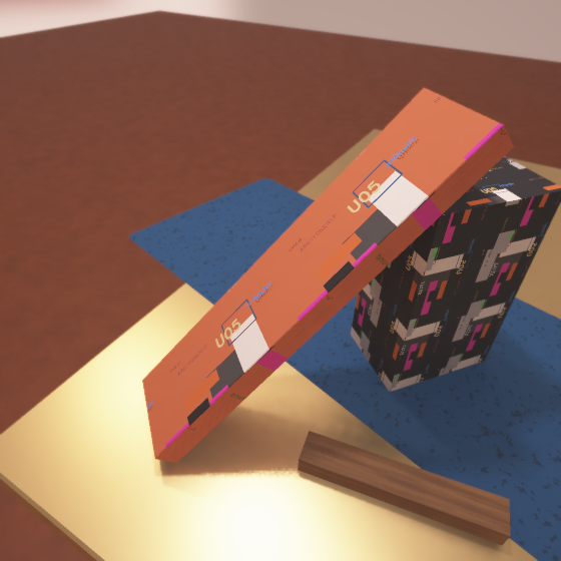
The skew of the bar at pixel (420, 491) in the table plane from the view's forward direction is 70 degrees.
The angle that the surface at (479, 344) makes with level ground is 90 degrees.
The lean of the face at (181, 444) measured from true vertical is 0 degrees.
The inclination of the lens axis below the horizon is 39 degrees.
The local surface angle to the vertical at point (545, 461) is 90 degrees.
